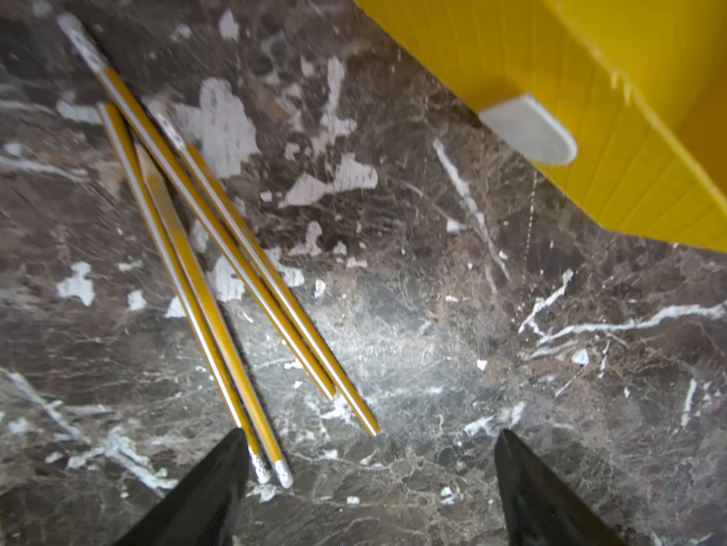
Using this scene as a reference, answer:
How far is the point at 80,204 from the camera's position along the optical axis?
0.447ft

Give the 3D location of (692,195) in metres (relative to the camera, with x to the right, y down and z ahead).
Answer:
(0.120, -0.026, 0.108)

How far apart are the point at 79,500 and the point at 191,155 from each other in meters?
0.183

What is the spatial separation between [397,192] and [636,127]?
93 millimetres

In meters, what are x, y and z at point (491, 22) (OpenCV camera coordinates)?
(0.041, -0.075, 0.097)

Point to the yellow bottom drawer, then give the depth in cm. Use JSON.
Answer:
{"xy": [628, 142], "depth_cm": 10.6}

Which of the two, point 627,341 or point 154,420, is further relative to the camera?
point 627,341

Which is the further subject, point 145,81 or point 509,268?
point 509,268

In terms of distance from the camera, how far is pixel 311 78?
13.8cm

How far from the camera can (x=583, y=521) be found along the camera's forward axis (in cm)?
6.2

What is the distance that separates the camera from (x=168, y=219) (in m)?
0.138

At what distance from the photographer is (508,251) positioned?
0.568 feet

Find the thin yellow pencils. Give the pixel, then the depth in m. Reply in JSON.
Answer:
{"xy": [193, 271], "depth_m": 0.144}

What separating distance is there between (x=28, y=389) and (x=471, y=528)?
0.910 feet

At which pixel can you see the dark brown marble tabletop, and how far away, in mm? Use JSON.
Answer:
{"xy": [417, 331], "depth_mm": 176}

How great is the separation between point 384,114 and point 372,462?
0.188 meters

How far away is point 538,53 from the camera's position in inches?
3.77

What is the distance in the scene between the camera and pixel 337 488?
193 millimetres

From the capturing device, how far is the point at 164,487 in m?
0.174

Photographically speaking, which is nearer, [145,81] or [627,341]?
[145,81]
